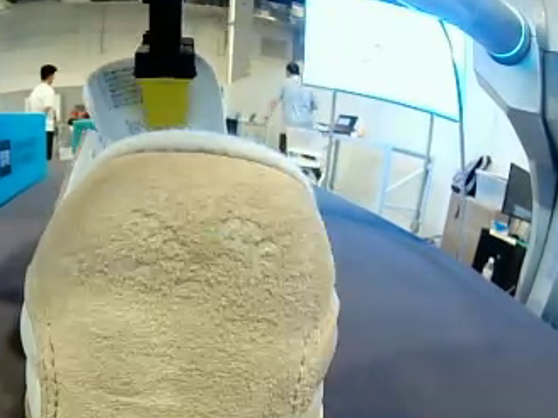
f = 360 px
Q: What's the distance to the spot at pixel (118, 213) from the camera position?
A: 6.8 cm
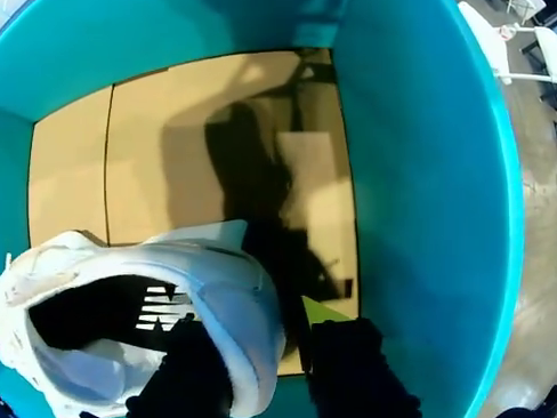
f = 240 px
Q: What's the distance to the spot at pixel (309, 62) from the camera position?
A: 17.9 cm
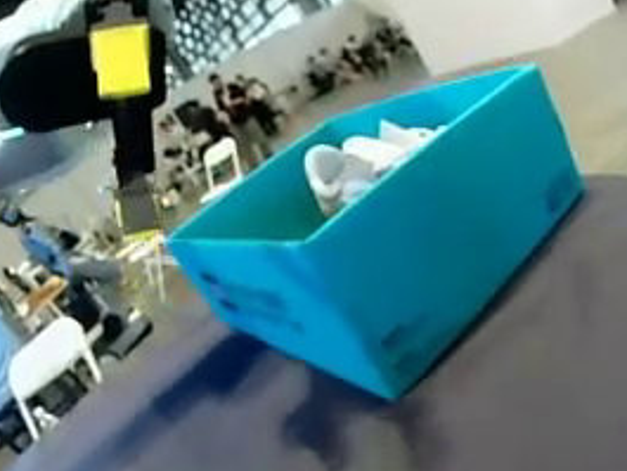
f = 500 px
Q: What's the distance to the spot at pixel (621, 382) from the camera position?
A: 24.5 cm
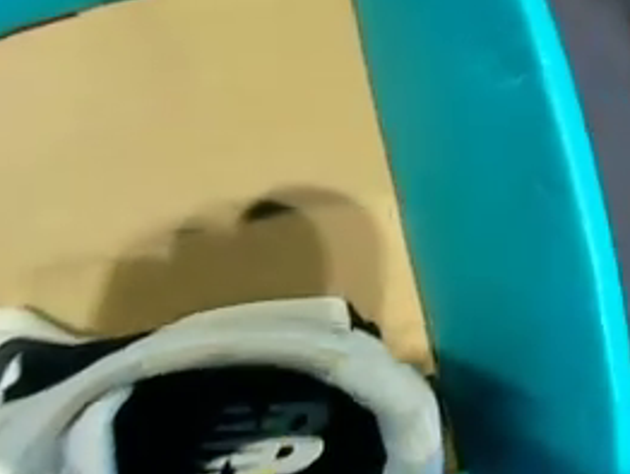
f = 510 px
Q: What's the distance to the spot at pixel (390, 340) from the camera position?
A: 23.3 cm
